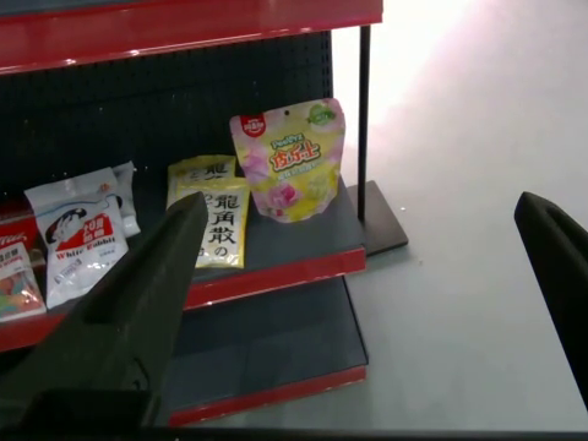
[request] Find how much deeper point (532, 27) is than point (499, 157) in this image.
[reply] 0.534 meters
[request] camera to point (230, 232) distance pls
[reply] 0.694 meters
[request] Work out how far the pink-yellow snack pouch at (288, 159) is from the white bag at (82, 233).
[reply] 0.364 meters
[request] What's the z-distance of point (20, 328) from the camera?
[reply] 0.658 meters
